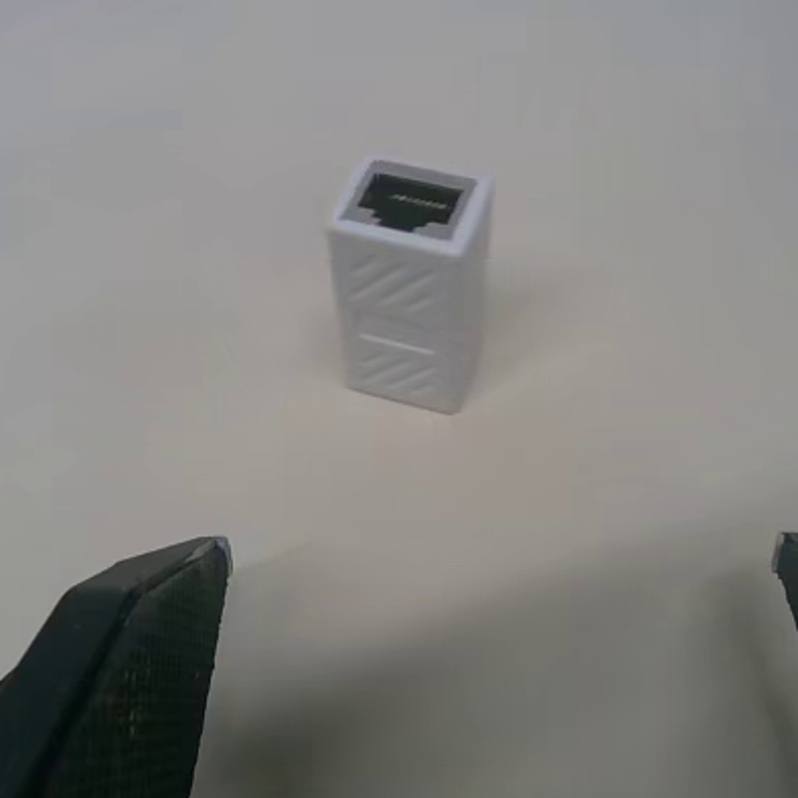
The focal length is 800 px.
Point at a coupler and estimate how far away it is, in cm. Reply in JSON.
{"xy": [408, 282], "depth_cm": 10.9}
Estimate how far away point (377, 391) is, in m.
0.130
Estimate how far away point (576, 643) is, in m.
0.110
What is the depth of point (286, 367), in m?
0.132
